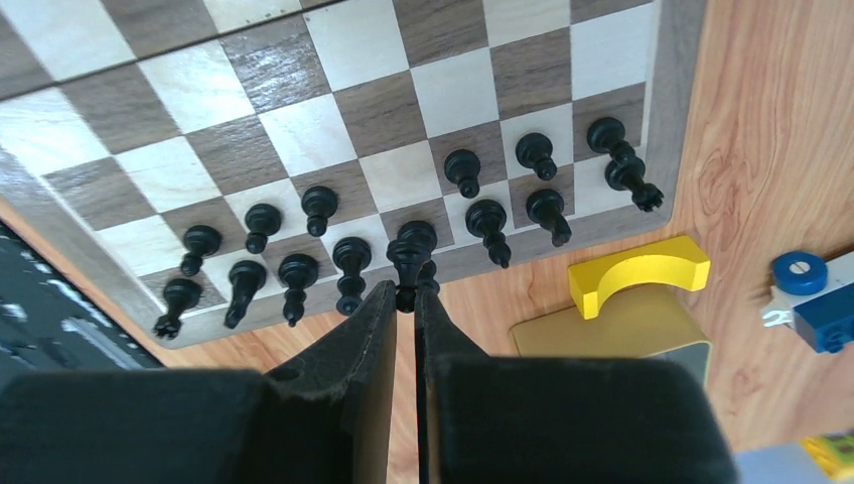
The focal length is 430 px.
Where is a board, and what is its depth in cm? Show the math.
Position in the image: (330, 98)
Endpoints: (44, 228), (693, 68)
Apparent span = sqrt((693 - 44)^2 + (228 - 68)^2) = 668 px
Actual span: about 28.3 cm
Depth = focal length * actual span / apparent span = 430 * 28.3 / 668 = 18.2 cm
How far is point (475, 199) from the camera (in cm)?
20.3
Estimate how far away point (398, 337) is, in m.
0.297
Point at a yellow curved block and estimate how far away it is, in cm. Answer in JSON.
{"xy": [671, 262], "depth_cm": 25.8}
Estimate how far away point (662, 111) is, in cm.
18.4
